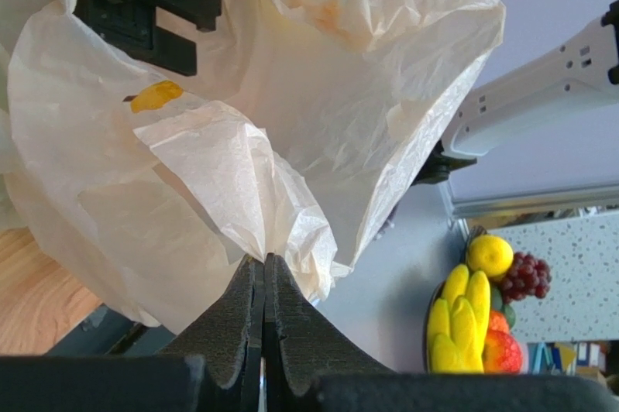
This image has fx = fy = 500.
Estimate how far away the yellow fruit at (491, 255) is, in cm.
84.8
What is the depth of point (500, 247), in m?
0.901
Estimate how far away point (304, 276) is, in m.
0.156
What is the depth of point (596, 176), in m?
0.812
